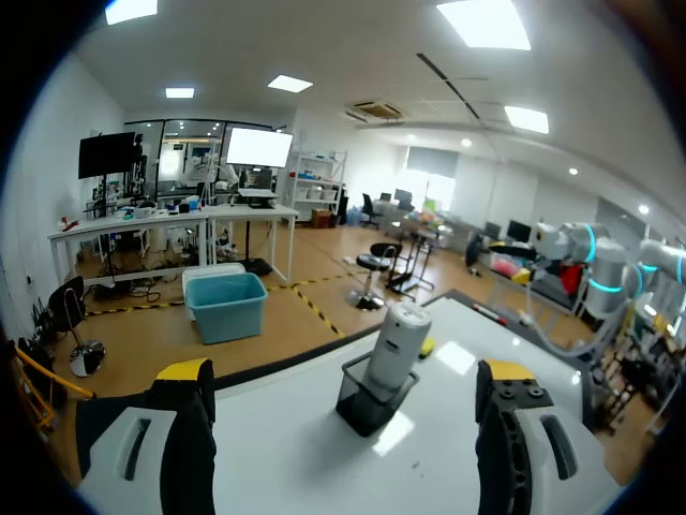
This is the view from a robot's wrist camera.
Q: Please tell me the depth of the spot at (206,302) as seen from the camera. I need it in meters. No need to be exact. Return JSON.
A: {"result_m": 1.4}
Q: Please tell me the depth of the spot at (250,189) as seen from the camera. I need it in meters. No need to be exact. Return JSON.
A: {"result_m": 2.0}
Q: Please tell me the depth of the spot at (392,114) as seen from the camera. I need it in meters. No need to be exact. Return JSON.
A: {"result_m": 3.5}
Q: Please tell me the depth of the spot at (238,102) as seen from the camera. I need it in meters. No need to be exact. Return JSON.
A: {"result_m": 3.4}
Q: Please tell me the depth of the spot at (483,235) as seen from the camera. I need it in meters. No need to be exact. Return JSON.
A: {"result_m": 4.0}
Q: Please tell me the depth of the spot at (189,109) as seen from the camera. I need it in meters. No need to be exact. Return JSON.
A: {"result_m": 3.3}
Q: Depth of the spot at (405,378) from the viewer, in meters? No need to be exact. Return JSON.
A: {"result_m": 0.2}
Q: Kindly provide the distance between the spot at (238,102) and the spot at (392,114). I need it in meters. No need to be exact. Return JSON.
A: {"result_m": 3.2}
